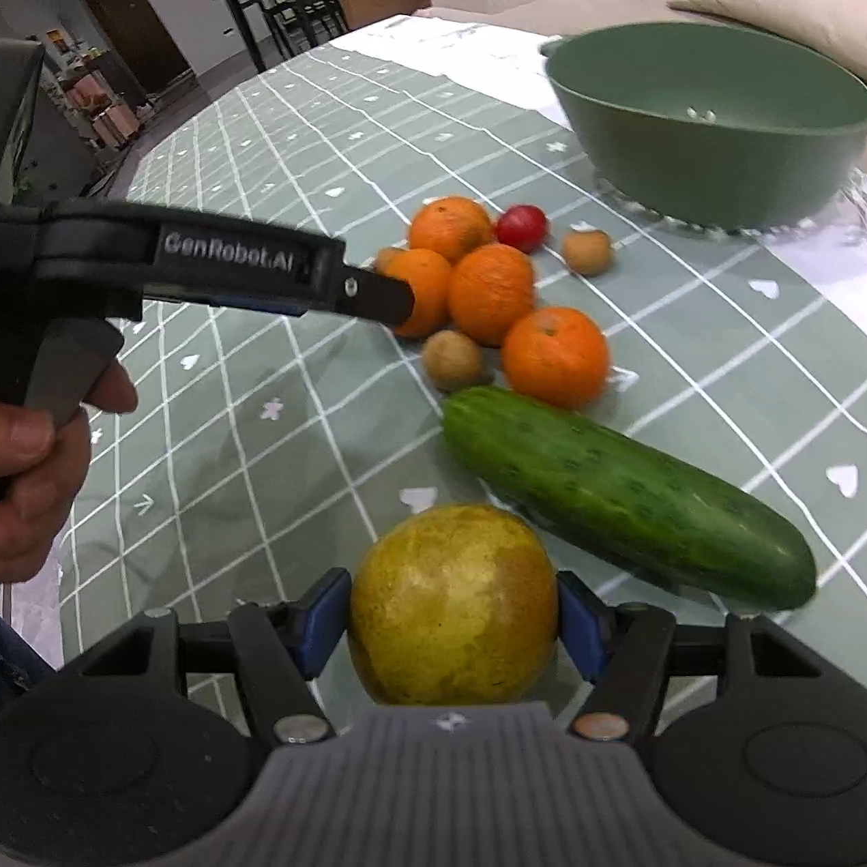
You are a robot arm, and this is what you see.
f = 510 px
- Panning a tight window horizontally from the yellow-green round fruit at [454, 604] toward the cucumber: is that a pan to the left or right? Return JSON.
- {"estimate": "right"}
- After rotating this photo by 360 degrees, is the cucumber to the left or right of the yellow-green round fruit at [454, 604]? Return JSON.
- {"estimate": "right"}
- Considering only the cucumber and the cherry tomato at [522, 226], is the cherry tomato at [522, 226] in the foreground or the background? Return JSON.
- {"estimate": "the background"}
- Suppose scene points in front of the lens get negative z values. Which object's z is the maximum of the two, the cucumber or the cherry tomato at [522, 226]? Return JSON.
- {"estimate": "the cucumber"}
